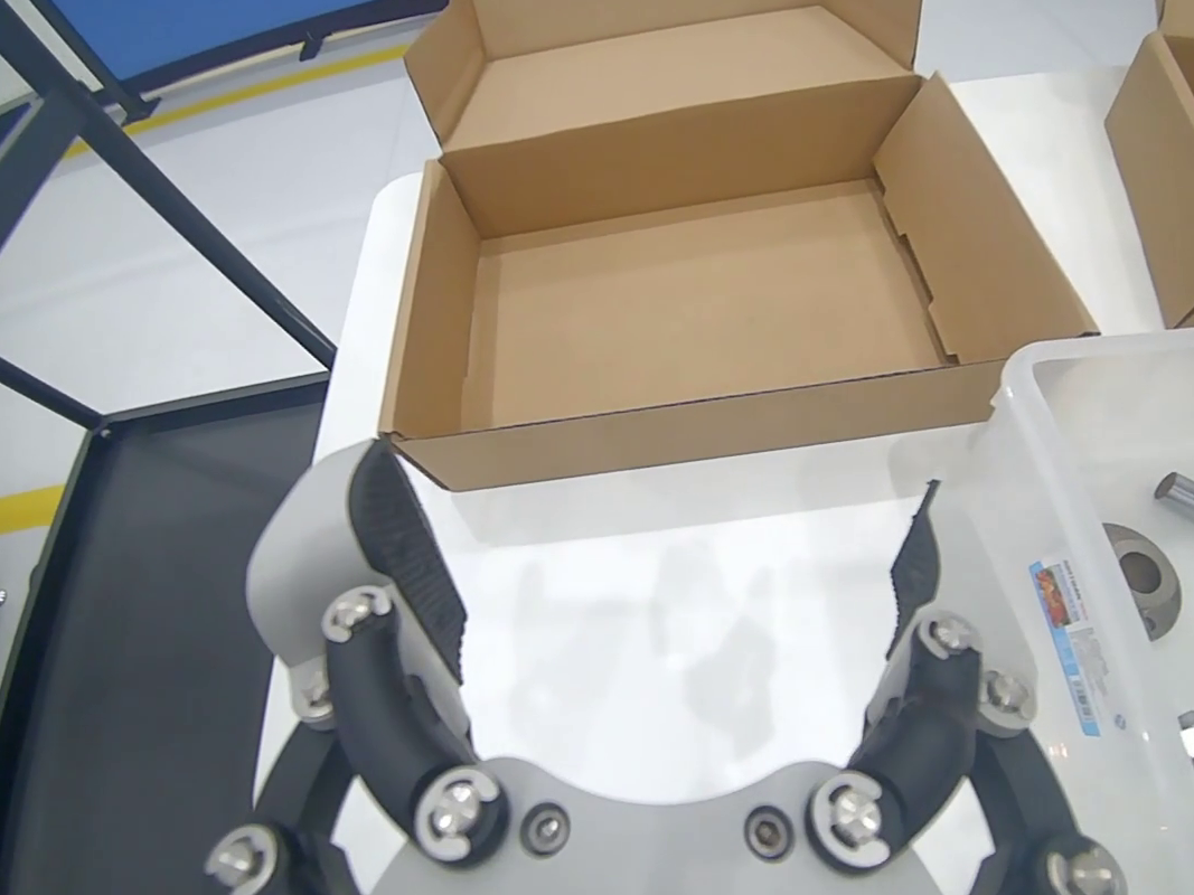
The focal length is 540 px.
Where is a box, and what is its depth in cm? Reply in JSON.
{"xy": [702, 220], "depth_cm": 36.8}
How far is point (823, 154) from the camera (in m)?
0.353
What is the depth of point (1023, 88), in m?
0.395
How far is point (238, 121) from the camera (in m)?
1.481
